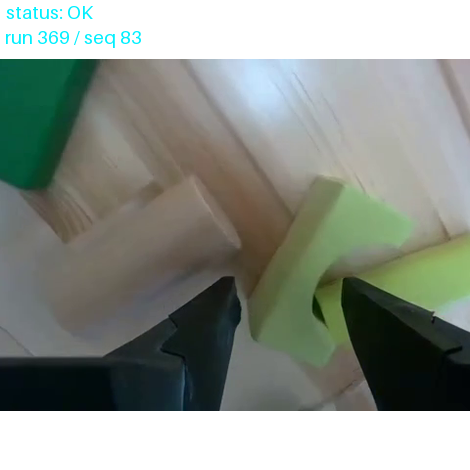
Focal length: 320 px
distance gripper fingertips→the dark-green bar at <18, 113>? 10.5 cm.
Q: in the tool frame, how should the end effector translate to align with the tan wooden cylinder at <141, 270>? Left by 5.0 cm, then up by 1.0 cm.
